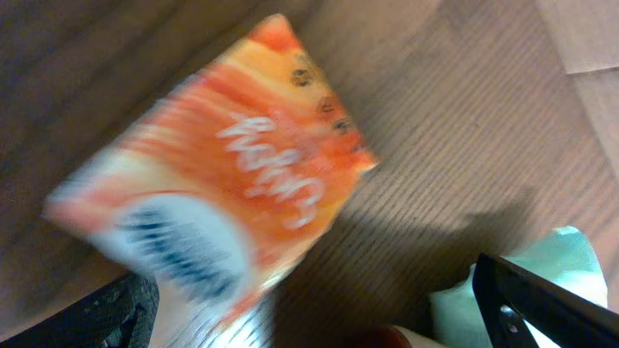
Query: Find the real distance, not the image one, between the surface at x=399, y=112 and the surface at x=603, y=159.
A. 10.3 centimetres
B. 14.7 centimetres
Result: B
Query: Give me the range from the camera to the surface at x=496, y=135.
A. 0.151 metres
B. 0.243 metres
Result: A
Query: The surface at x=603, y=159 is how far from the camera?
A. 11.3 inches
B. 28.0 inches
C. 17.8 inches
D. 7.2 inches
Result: D
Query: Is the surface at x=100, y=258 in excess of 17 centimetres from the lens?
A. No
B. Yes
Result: A
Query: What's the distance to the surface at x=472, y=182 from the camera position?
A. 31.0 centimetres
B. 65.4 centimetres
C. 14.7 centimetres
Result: C
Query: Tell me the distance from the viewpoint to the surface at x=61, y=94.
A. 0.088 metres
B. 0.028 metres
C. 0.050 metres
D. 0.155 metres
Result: A
